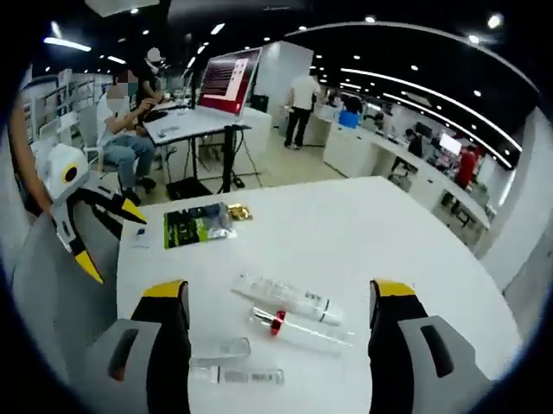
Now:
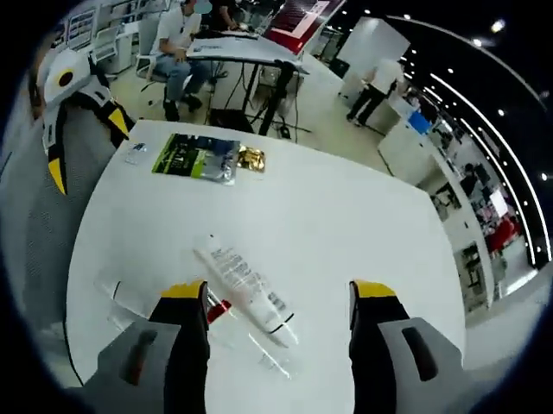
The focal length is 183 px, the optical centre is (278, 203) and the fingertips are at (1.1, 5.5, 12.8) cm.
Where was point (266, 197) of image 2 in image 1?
[265, 234]
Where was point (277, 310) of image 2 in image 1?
[316, 304]
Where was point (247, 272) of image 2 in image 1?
[283, 287]
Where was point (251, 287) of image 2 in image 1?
[293, 294]
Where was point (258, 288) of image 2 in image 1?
[296, 293]
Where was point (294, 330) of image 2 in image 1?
[336, 311]
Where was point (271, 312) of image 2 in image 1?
[312, 307]
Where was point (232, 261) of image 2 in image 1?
[268, 285]
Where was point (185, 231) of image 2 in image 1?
[220, 281]
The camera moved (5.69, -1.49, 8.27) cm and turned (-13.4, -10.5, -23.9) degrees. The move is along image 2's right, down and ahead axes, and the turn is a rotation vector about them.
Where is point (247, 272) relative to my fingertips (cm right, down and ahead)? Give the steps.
In image 1: (283, 287)
Lens distortion: small
With the camera's turn undone = (283, 287) rotated by (13.4, 10.5, 23.9) degrees = (291, 243)
Shift in x = 291 - 247 = 44 px
Pixels from centre = 291 - 278 = 13 px
Depth = (focal length × move right - pixels from centre × move ahead) / shift = (183 × 5.69 - 13 × 8.27) / 44 = (1041.27 - 107.51) / 44 = 933.76 / 44 = 21.2 cm
Right of the camera ≈ -3.8 cm
Down from the camera ≈ 8.6 cm
From the fingertips = (right, down, depth) - fingertips = (-3.8, 8.6, 21.2) - (1.1, 5.5, 12.8) = (-4.9, 3.1, 8.4) cm
Between the fingers? no
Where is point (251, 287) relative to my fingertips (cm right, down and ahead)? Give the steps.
In image 1: (293, 294)
Lens distortion: small
With the camera's turn undone = (293, 294) rotated by (13.4, 10.5, 23.9) degrees = (296, 252)
Shift in x = 296 - 251 = 45 px
Pixels from centre = 296 - 278 = 18 px
Depth = (focal length × move right - pixels from centre × move ahead) / shift = (183 × 5.69 - 18 × 8.27) / 45 = (1041.27 - 148.86) / 45 = 892.41 / 45 = 19.8 cm
Right of the camera ≈ -3.1 cm
Down from the camera ≈ 9.9 cm
From the fingertips = (right, down, depth) - fingertips = (-3.1, 9.9, 19.8) - (1.1, 5.5, 12.8) = (-4.2, 4.4, 7.0) cm
Between the fingers? no
